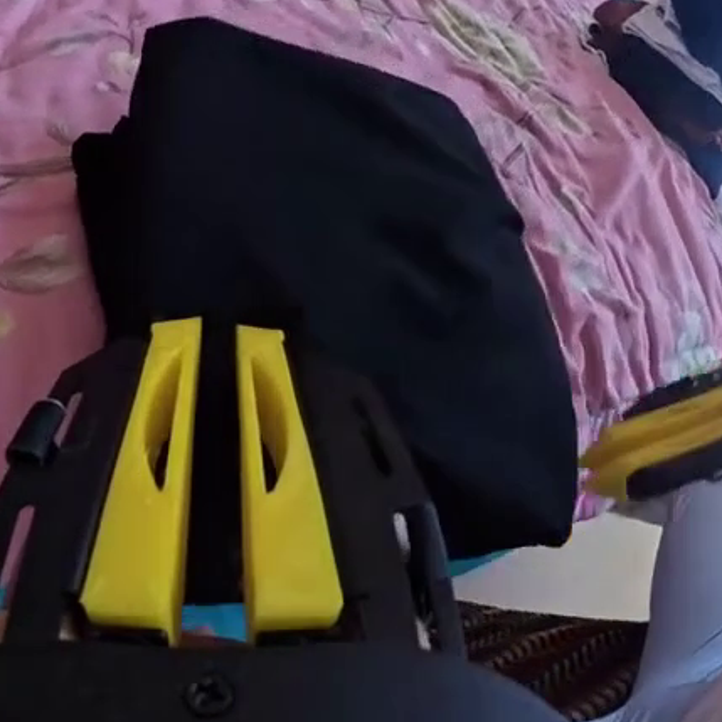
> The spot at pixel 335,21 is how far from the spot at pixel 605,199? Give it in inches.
14.4in.
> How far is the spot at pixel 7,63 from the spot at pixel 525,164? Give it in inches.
20.2in.
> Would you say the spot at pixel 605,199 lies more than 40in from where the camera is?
No.
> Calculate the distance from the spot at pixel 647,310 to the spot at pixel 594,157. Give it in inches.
7.9in.
